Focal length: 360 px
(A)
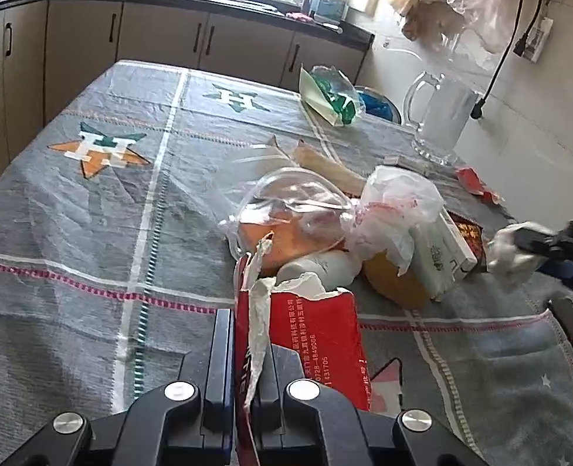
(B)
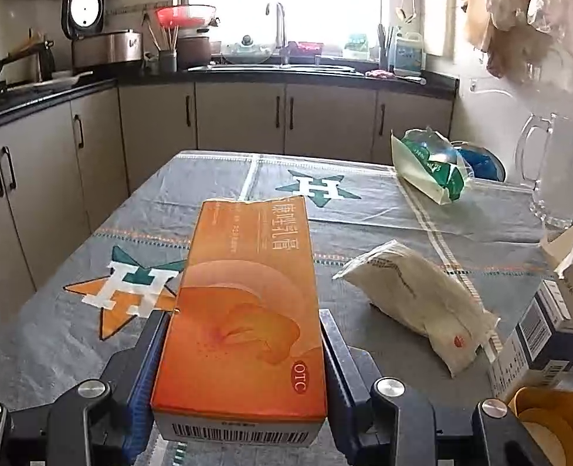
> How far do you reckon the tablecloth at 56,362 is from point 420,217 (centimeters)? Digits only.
38.4
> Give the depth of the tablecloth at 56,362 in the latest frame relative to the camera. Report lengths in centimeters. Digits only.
17.4
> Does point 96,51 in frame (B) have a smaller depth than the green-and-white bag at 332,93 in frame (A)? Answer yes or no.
No.
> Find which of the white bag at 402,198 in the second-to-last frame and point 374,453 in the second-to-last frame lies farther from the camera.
white bag at 402,198 in the second-to-last frame
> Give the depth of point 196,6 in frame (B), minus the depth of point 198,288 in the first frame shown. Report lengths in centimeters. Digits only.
126.2
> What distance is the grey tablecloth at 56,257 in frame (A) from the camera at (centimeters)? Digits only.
19.5
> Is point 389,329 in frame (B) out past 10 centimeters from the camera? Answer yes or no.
Yes.
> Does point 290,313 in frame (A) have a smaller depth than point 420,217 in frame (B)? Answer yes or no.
Yes.
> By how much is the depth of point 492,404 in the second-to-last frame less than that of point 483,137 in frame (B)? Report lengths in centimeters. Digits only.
86.3
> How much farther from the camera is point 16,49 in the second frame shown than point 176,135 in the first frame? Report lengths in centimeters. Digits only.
45.6
